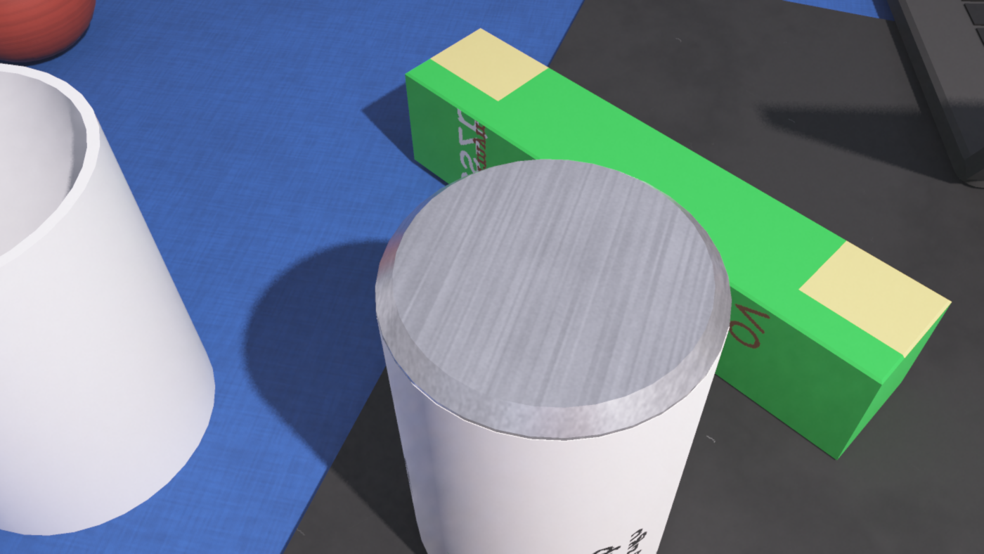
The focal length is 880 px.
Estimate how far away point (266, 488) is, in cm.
27.4
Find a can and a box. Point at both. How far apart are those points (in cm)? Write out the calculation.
Can: pixel (549, 357), depth ≈ 16.8 cm
Box: pixel (782, 267), depth ≈ 26.6 cm
Difference across the image ≈ 7.9 cm
Depth difference = 26.6 - 16.8 = 9.8 cm
Straight-line distance = √(difference across the image² + depth difference²) = √(7.9² + 9.8²) = 12.6 cm
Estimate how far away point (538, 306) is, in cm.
17.6
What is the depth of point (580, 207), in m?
0.19
